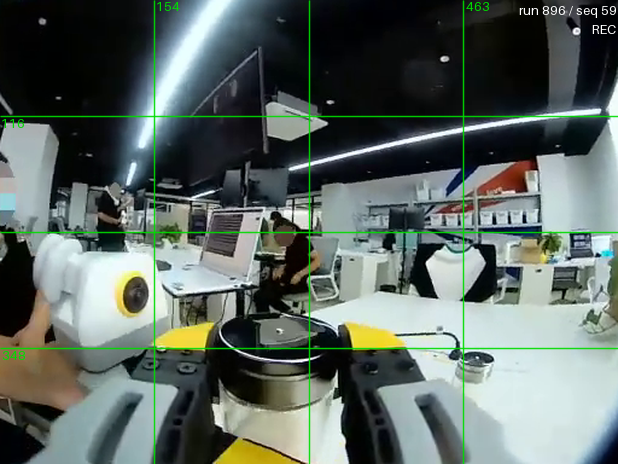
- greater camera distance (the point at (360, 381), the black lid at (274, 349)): The black lid at (274, 349)
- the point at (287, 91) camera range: 2.9 metres
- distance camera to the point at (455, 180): 4.7 metres
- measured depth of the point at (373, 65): 2.4 metres
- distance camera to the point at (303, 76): 2.6 metres
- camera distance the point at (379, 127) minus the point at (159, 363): 3.7 metres
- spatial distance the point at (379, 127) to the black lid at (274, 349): 4.3 metres
